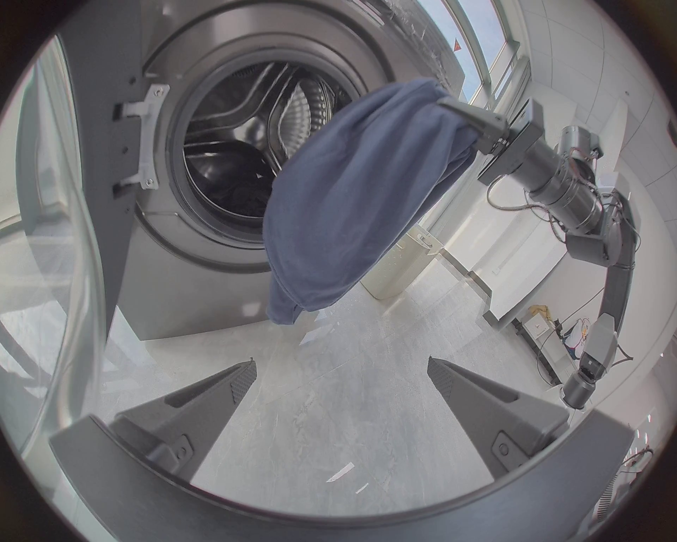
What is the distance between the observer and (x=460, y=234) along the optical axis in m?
2.075

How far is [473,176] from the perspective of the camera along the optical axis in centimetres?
167.7

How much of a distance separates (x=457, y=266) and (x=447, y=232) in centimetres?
47.7

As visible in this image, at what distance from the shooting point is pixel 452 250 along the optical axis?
7.189 feet

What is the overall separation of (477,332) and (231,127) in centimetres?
177.4

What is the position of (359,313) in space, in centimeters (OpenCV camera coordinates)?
(8.8, 18.2, 76.8)

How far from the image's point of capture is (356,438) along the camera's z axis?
0.386m

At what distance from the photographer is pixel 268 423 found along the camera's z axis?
338 mm

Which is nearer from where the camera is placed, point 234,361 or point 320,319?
point 234,361

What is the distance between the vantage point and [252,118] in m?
0.351

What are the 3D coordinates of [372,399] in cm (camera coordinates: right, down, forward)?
(10.7, 40.3, 49.4)

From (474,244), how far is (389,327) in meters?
2.005

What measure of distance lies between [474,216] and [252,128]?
2479 millimetres

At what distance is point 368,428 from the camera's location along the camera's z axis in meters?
0.416

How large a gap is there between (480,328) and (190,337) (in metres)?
1.797

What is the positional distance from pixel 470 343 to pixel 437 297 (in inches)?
15.77

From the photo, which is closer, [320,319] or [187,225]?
[187,225]

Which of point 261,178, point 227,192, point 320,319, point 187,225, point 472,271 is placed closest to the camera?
point 187,225

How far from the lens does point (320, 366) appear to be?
20.31 inches

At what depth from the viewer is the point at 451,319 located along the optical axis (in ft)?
3.635

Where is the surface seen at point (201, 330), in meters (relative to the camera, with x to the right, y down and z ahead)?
(-0.359, 0.159, 0.401)

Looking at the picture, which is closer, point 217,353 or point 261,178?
point 217,353

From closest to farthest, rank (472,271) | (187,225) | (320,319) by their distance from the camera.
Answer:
(187,225)
(320,319)
(472,271)
